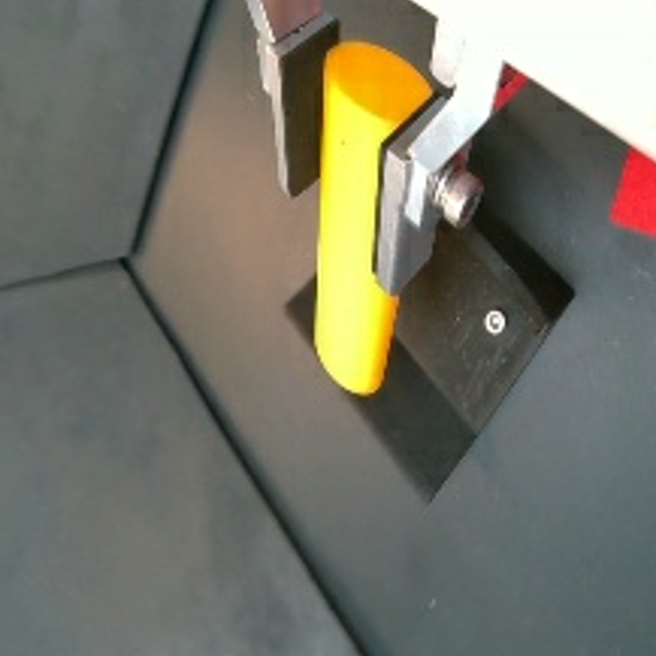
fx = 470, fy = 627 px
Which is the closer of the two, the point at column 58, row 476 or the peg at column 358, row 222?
Pretty sure it's the peg at column 358, row 222.
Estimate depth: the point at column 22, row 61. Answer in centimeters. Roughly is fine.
I'd estimate 35 cm.
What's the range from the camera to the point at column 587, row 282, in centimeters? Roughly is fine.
Looks like 23 cm.
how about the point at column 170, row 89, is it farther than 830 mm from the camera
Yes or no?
No.
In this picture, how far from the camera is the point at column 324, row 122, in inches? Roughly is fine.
The camera is 5 in from the point at column 324, row 122.
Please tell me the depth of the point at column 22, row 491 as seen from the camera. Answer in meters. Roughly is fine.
0.37 m or so.
